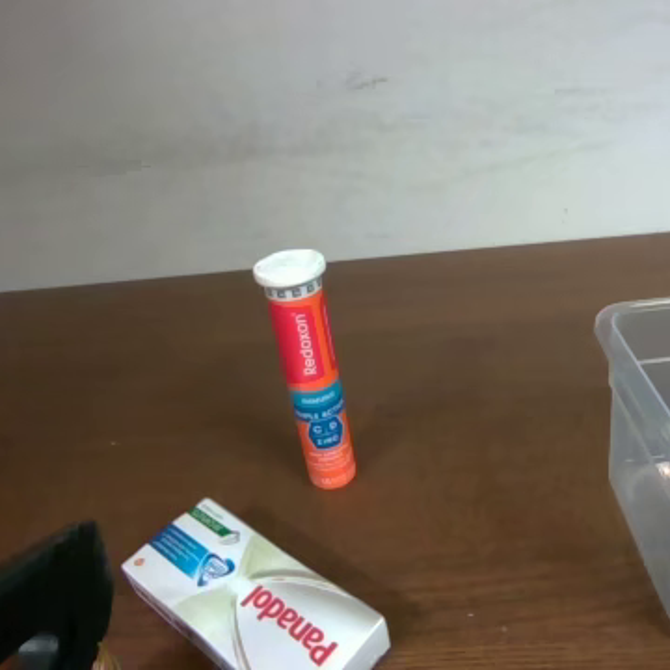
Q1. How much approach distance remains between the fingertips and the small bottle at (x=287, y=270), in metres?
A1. 0.192

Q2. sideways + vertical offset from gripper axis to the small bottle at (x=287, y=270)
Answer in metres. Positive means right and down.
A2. -0.054, 0.023

